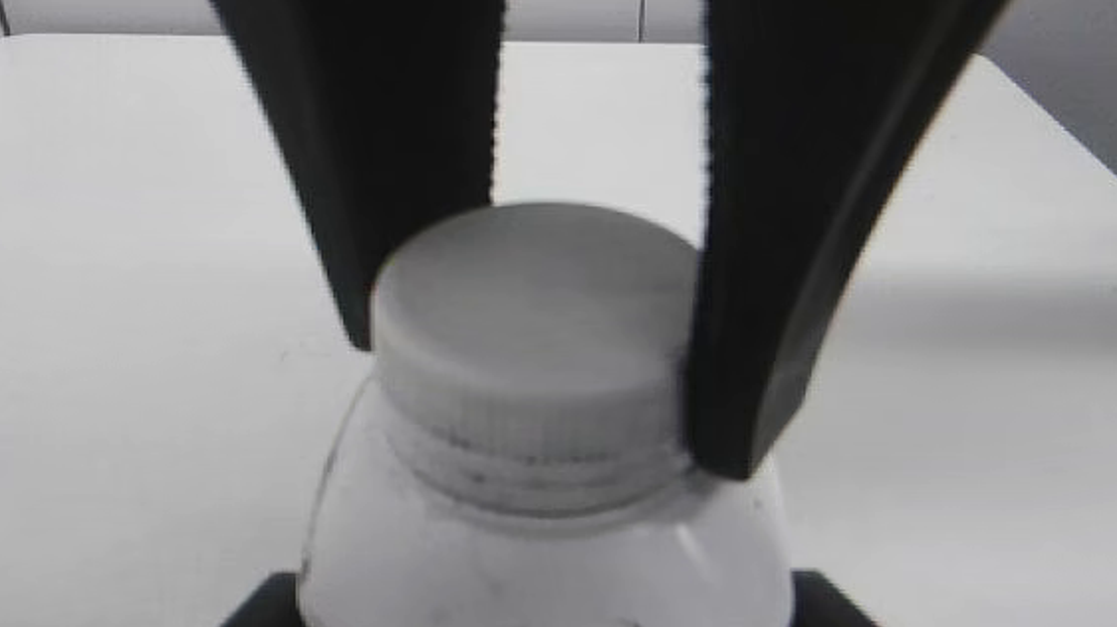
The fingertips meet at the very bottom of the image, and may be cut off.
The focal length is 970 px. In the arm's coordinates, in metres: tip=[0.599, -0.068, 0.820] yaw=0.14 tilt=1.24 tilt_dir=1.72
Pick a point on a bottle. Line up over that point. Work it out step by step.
Bottle: at (546, 610)
Spot straight below the gripper: (540, 617)
Error right in the image ≈ 0.001 m
Error up in the image ≈ -0.013 m
Image right, in the arm's axes = (cos(yaw), sin(yaw)) = (cos(0.14), sin(0.14)) = (0.990, 0.140)
Image up, in the arm's axes = (-sin(yaw), cos(yaw)) = (-0.140, 0.990)
Move = error right × image right + error up × image up = 0.001 × (0.990, 0.140) + (-0.013) × (-0.140, 0.990) = (0.003, -0.013) m
Goal = tip + move = (0.599, -0.068) + (0.003, -0.013) = (0.602, -0.081) m
Length of the move = √(0.003² + (-0.013)²) = 0.013 m
Lined up already (within 0.02 m)? 0.013 < 0.02, so yes
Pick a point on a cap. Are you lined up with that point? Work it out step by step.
Cap: at (532, 322)
Spot straight below the gripper: (540, 617)
Error right in the image ≈ 0.000 m
Error up in the image ≈ 0.002 m
Image right, in the arm's axes = (cos(yaw), sin(yaw)) = (cos(0.14), sin(0.14)) = (0.990, 0.140)
Image up, in the arm's axes = (-sin(yaw), cos(yaw)) = (-0.140, 0.990)
Move = error right × image right + error up × image up = 0.000 × (0.990, 0.140) + 0.002 × (-0.140, 0.990) = (0.000, 0.002) m
Goal = tip + move = (0.599, -0.068) + (0.000, 0.002) = (0.599, -0.066) m
Length of the move = √(0.000² + 0.002²) = 0.002 m
Lined up (within 0.02 m)? 0.002 < 0.02, so yes
